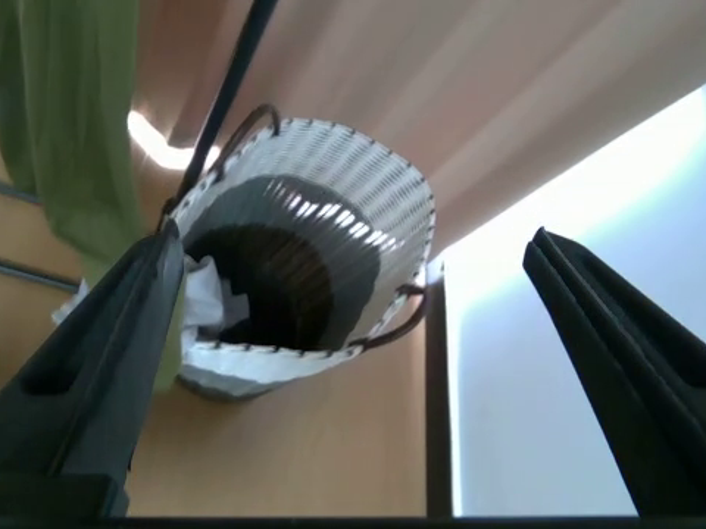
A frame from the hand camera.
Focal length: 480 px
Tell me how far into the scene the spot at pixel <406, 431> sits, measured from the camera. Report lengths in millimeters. 1113 mm.
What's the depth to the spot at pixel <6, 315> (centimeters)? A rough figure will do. 76 cm.
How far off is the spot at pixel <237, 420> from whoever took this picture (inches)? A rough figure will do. 36 in.
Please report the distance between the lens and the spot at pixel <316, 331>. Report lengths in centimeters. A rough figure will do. 97 cm.
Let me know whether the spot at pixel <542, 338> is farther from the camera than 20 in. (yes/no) Yes.
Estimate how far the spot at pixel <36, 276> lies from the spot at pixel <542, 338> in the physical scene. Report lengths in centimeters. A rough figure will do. 95 cm.
